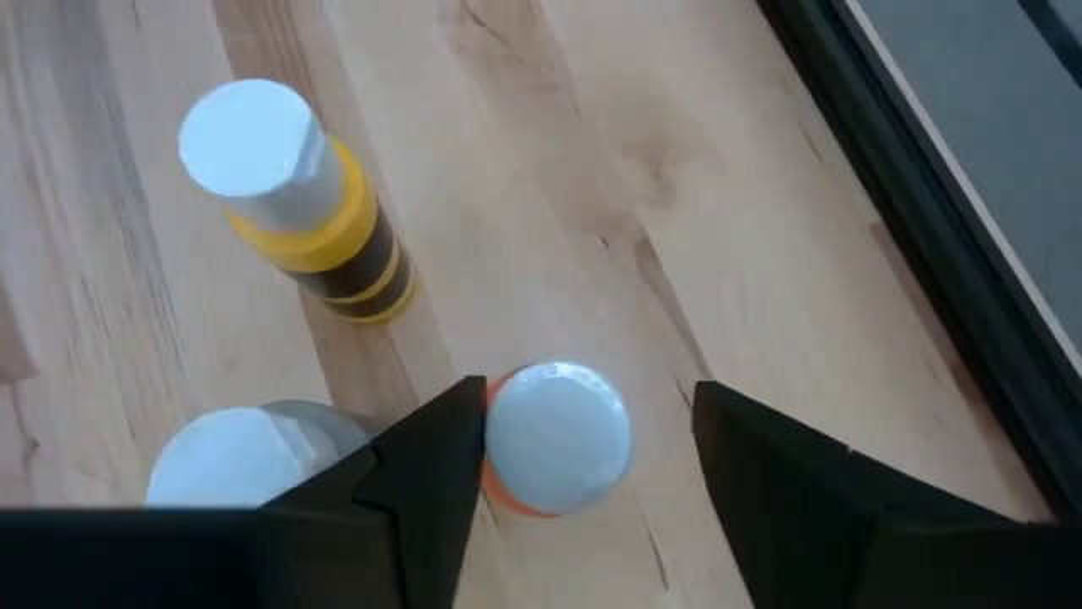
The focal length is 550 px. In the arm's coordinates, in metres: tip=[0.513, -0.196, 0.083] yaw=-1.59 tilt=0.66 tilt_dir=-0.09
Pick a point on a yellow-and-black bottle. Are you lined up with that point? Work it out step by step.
Yellow-and-black bottle: pixel (303, 200)
Where the gripper would land if it went straight down: (595, 401)
Error right in the picture ~ -0.062 m
Error up in the picture ~ 0.041 m
Picture right, in the arm's axes = (cos(yaw), sin(yaw)) = (cos(-1.59), sin(-1.59)) = (-0.019, -1.000)
Picture up, in the arm's axes = (-sin(yaw), cos(yaw)) = (1.000, -0.019)
Move = error right * picture right + error up * picture up = -0.062 * (-0.019, -1.000) + 0.041 * (1.000, -0.019) = (0.042, 0.061) m
New position = tip + move = (0.513, -0.196) + (0.042, 0.061) = (0.555, -0.135) m
Length of the move = sqrt(0.042**2 + 0.061**2) = 0.074 m
Lined up (within 0.02 m)? 0.074 >= 0.02, so no
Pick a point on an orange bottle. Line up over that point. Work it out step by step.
Orange bottle: pixel (553, 438)
Where the gripper would land if it went straight down: (595, 401)
Error right in the picture ~ -0.009 m
Error up in the picture ~ -0.008 m
Picture right, in the arm's axes = (cos(yaw), sin(yaw)) = (cos(-1.59), sin(-1.59)) = (-0.019, -1.000)
Picture up, in the arm's axes = (-sin(yaw), cos(yaw)) = (1.000, -0.019)
Move = error right * picture right + error up * picture up = -0.009 * (-0.019, -1.000) + (-0.008) * (1.000, -0.019) = (-0.008, 0.009) m
New position = tip + move = (0.513, -0.196) + (-0.008, 0.009) = (0.505, -0.187) m
Length of the move = sqrt((-0.008)**2 + 0.009**2) = 0.012 m
Lined up to begin with (within 0.02 m)? 0.012 < 0.02, so yes
